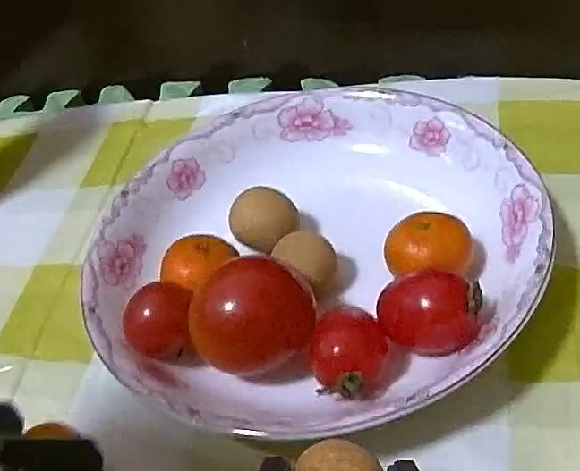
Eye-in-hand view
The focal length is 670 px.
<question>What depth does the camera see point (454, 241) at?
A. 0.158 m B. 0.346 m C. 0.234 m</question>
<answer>C.</answer>
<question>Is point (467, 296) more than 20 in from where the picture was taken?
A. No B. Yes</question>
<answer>A.</answer>
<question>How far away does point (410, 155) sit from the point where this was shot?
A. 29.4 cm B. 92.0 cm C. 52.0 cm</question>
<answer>A.</answer>
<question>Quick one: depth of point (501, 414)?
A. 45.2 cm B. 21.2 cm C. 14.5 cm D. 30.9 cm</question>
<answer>B.</answer>
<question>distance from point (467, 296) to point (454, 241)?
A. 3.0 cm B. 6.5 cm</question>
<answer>A.</answer>
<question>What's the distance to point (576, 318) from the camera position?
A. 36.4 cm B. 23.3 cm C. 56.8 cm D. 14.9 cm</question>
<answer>B.</answer>
